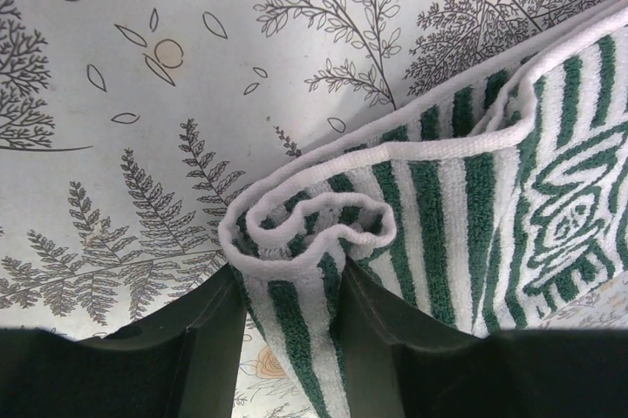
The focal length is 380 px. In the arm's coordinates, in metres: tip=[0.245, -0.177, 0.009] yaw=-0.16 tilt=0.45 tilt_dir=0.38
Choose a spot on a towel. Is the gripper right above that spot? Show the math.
Towel: at (450, 200)
Where the gripper would land: (291, 261)
Offset right in the picture ≈ 0.048 m
Offset up in the picture ≈ 0.032 m
Picture right, in the arm's axes = (cos(yaw), sin(yaw)) = (cos(-0.16), sin(-0.16)) = (0.987, -0.159)
Picture up, in the arm's axes = (-sin(yaw), cos(yaw)) = (0.159, 0.987)
Move = offset right × picture right + offset up × picture up = 0.048 × (0.987, -0.159) + 0.032 × (0.159, 0.987) = (0.052, 0.024) m
Goal = tip + move = (0.245, -0.177) + (0.052, 0.024) = (0.297, -0.153) m
Distance to move = √(0.052² + 0.024²) = 0.057 m
Lined up (within 0.02 m)? 0.057 ≥ 0.02, so no
